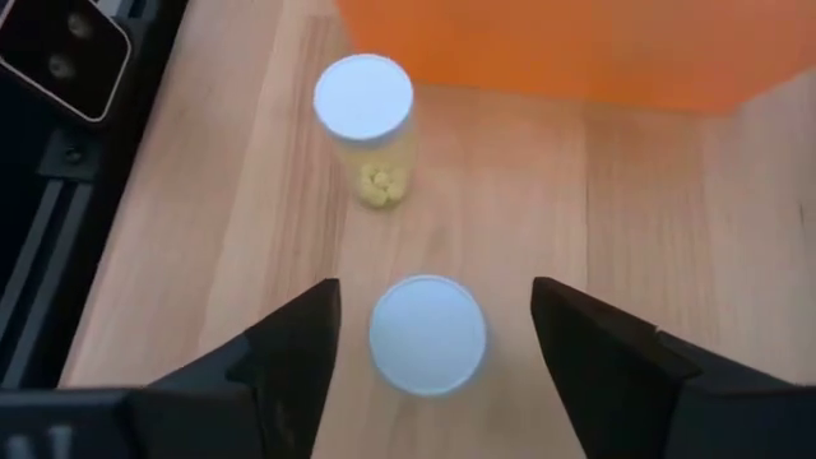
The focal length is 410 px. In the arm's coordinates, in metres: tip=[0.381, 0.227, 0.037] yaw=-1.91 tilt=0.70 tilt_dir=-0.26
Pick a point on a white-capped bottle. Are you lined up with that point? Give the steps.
White-capped bottle: at (429, 334)
Going straight down, the gripper lands at: (447, 301)
Error right in the picture ≈ -0.005 m
Error up in the picture ≈ -0.010 m
Picture right, in the arm's axes = (cos(yaw), sin(yaw)) = (cos(-1.91), sin(-1.91)) = (-0.333, -0.943)
Picture up, in the arm's axes = (-sin(yaw), cos(yaw)) = (0.943, -0.333)
Move = error right × picture right + error up × picture up = -0.005 × (-0.333, -0.943) + (-0.010) × (0.943, -0.333) = (-0.008, 0.008) m
Goal = tip + move = (0.381, 0.227) + (-0.008, 0.008) = (0.373, 0.235) m
Length of the move = √((-0.008)² + 0.008²) = 0.011 m
Lined up (within 0.02 m)? 0.011 < 0.02, so yes
